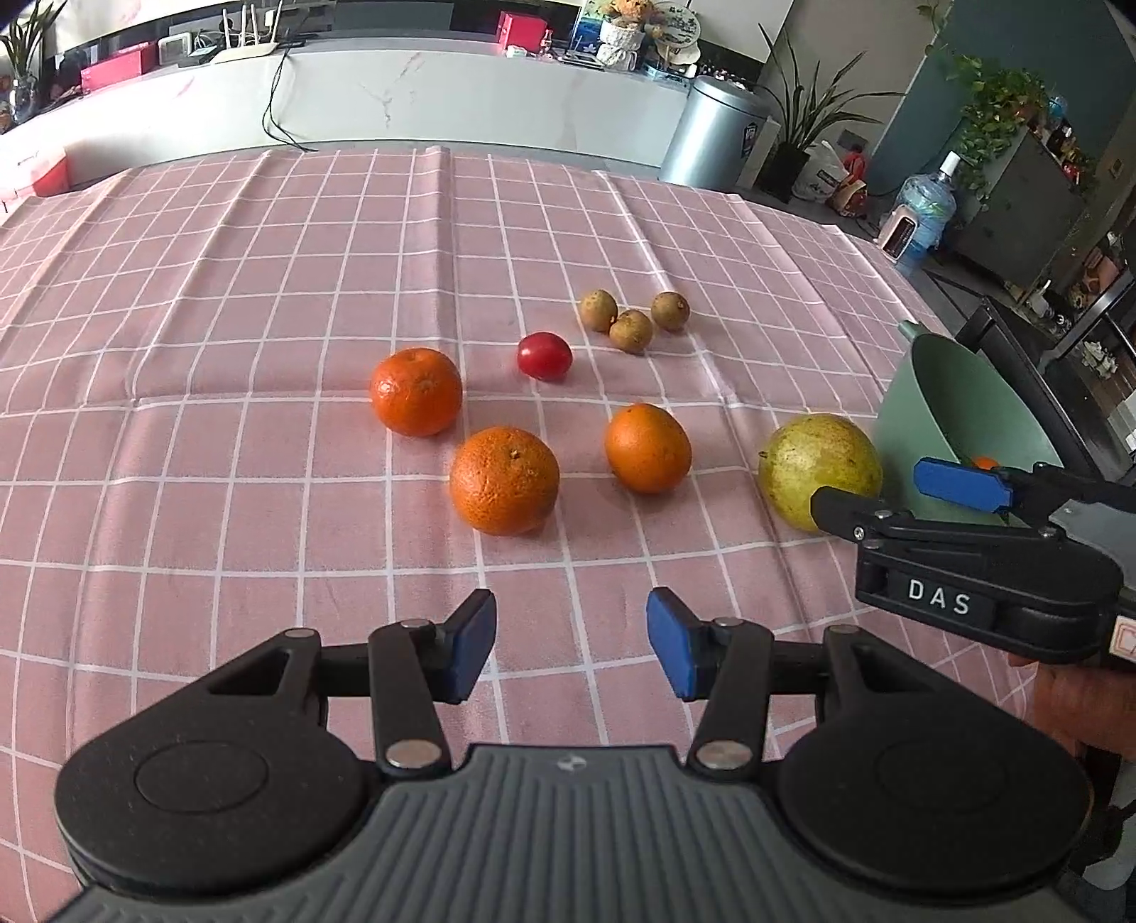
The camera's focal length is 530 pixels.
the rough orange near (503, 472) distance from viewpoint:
21.2 centimeters.
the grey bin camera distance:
125.6 centimeters.
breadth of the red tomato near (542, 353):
3.0 centimeters.
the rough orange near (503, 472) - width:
4.6 centimeters.
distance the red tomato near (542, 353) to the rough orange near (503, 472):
9.6 centimeters.
